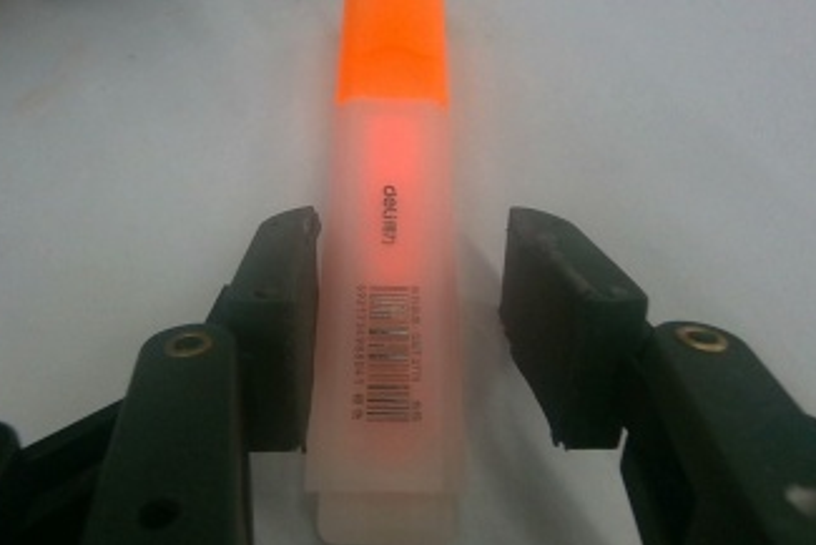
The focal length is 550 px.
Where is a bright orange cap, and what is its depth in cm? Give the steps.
Pixel: (395, 64)
Endpoints: (343, 37), (444, 39)
Apparent size = sqrt((444 - 343)^2 + (39 - 37)^2) = 101 px
Physical size ≈ 2.2 cm
Depth = focal length * physical size / apparent size = 550 * 2.2 / 101 = 12.0 cm
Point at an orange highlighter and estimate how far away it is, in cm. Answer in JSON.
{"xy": [387, 398], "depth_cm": 8.5}
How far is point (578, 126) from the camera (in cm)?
12.8
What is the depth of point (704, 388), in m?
0.060
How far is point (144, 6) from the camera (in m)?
0.145
